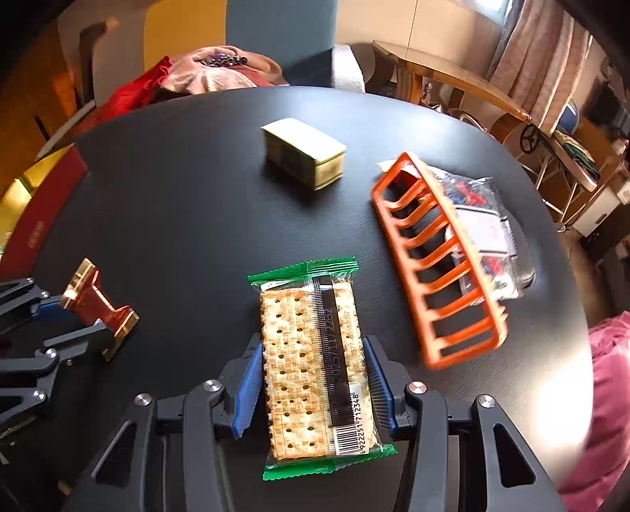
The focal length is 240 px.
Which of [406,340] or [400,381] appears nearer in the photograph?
[400,381]

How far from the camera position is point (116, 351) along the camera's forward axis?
0.119 m

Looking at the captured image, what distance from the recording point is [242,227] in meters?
0.168

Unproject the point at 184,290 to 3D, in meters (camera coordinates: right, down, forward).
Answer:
(-0.085, 0.009, 0.144)

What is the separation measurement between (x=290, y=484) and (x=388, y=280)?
0.458 ft

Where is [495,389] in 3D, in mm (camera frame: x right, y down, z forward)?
(126, 79, 120)

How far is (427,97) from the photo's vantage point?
60.7 cm

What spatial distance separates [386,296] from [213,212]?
14.2 centimetres

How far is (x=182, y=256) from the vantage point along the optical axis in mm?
155

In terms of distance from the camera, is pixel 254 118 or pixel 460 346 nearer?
pixel 460 346

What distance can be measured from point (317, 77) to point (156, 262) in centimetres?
86.1

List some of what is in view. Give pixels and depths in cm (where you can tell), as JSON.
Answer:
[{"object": "orange plastic slatted basket", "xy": [437, 268]}, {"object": "small olive-green rectangular box", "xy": [305, 156], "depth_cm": 16.6}]

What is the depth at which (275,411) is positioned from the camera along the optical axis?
0.097 meters

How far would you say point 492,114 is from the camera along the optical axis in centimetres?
82.4

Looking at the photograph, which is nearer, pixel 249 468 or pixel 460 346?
pixel 249 468

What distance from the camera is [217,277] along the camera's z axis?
0.149m

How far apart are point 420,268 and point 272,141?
15.8cm

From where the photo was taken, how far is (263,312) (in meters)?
0.120
